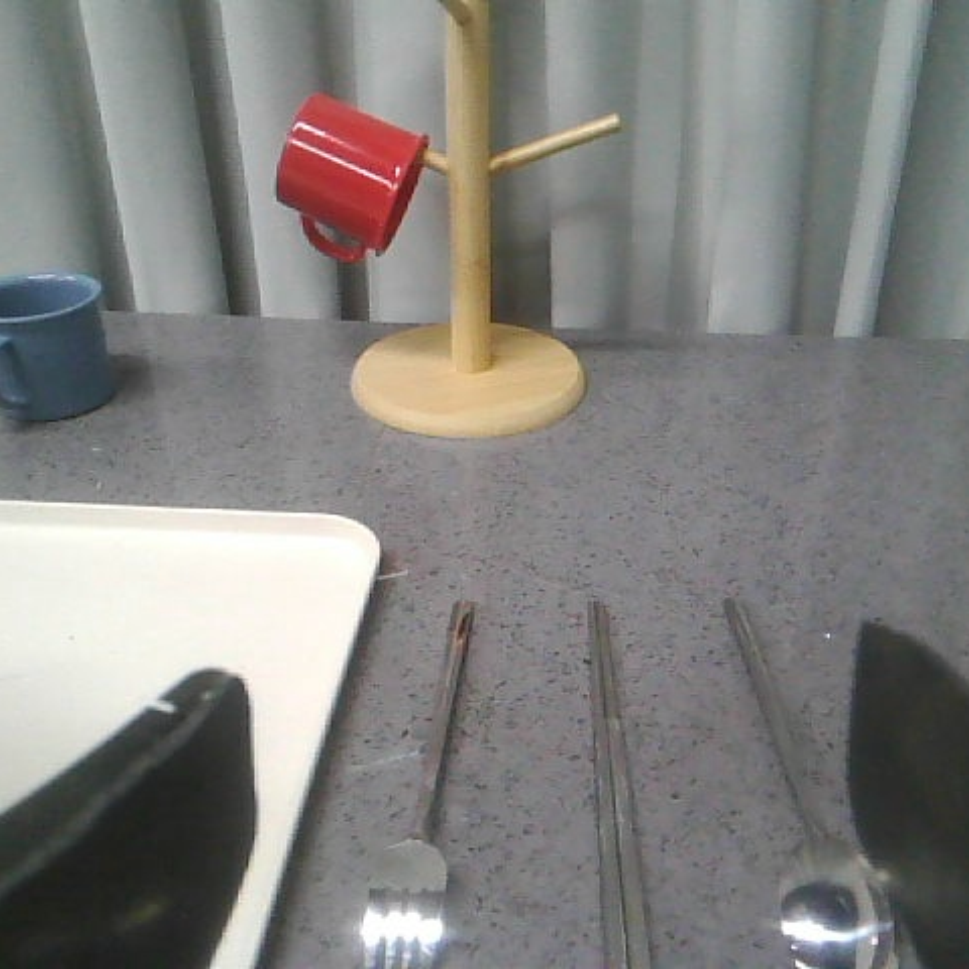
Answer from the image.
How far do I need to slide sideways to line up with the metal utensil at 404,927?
left 45 millimeters
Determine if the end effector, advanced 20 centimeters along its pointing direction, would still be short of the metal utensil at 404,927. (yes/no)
no
